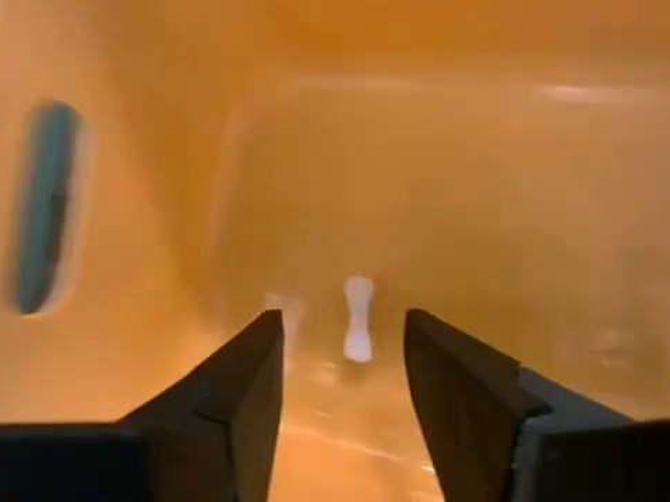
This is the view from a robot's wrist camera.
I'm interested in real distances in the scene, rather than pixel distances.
What's the as-the-crow-flies distance from pixel (602, 361) to pixel (475, 98)? No need to be exact. Reply in plain English.
It comes to 0.08 m.
Would pixel (380, 126) be more than 0.22 m from the camera in this shot?
Nope
Find the depth of pixel (360, 108). No need to be exact. Reply in plain English.
Close to 0.14 m.
